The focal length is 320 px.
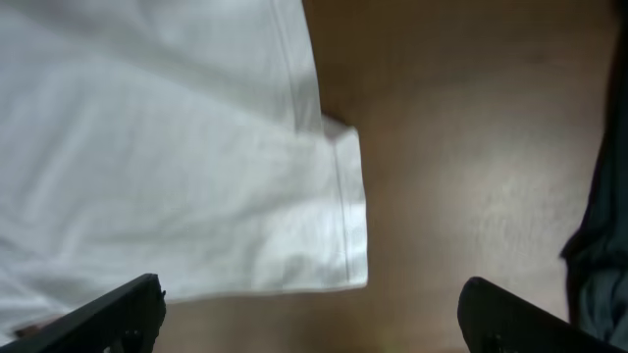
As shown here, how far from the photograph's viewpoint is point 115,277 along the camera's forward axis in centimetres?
32.4

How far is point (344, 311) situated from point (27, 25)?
1.184 feet

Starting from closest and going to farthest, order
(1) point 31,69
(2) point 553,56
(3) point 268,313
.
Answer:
1. (2) point 553,56
2. (1) point 31,69
3. (3) point 268,313

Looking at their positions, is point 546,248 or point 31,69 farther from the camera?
point 546,248

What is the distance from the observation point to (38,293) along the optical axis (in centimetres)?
33.9

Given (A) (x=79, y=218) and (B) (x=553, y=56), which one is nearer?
(B) (x=553, y=56)

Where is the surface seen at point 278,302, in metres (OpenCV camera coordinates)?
(-0.034, 0.131, 0.326)

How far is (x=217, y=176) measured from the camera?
269 mm

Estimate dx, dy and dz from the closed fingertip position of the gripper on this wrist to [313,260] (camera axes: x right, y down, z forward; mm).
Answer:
(2, 45, 204)

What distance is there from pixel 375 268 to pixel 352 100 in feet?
0.525

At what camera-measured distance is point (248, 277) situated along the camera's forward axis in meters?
0.312

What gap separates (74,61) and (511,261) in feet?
1.327

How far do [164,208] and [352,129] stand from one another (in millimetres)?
181

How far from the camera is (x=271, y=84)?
23.7cm

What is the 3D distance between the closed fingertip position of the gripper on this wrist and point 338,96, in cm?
17.4

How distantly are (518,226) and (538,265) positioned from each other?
49mm

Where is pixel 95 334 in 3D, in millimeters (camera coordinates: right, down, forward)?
(-45, 33, 66)

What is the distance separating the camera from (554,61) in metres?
0.222

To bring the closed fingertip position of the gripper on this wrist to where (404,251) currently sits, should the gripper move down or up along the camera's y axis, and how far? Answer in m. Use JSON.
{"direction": "down", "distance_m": 0.035}

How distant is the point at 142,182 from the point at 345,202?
0.177 m

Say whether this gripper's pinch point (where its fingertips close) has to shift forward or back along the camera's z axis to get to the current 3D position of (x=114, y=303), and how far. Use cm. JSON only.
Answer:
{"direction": "back", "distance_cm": 2.3}

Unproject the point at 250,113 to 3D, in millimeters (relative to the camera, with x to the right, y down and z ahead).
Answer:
(-47, -48, 246)

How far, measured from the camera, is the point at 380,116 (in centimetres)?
24.4

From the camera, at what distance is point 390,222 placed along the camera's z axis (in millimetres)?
281

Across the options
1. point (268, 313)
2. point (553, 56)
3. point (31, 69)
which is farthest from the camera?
point (268, 313)

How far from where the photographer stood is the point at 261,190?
27.2cm

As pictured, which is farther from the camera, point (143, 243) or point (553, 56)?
point (143, 243)
